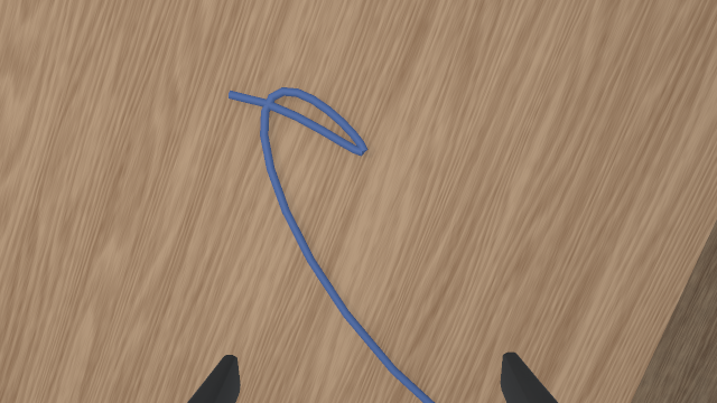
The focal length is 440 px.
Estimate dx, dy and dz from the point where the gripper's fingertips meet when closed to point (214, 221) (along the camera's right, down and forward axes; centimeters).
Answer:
(-10.2, -4.0, 16.2)

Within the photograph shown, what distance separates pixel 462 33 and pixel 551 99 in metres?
0.073

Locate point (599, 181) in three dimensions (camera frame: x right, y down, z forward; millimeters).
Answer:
(162, -13, 296)

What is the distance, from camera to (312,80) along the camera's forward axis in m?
0.291

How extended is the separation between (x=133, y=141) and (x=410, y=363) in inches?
9.58

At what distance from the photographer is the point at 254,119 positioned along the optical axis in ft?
0.965

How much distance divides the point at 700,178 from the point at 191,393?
0.381 m

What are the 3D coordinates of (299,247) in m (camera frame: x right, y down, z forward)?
(-0.040, 0.032, 0.303)

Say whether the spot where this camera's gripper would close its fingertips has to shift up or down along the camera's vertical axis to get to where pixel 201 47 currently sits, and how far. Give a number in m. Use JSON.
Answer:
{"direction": "up", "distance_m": 0.155}

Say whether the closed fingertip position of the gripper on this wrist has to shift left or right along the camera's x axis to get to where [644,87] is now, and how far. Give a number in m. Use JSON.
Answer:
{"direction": "right", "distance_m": 0.184}

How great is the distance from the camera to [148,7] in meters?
0.287

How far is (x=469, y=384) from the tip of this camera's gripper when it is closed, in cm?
20.4

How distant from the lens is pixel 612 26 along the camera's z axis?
0.936 ft

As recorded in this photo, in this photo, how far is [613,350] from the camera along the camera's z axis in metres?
0.309

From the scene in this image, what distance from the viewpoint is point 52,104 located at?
29.4 centimetres

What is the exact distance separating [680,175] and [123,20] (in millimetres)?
382

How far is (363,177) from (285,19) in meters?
0.115

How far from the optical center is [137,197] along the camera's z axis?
0.301 meters

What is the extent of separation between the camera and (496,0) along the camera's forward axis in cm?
28.4

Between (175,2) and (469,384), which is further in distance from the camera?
(469,384)

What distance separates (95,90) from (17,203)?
96 millimetres

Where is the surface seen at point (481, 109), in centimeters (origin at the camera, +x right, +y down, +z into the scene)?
(8.1, -6.1, 29.2)

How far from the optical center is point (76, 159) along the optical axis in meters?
0.298
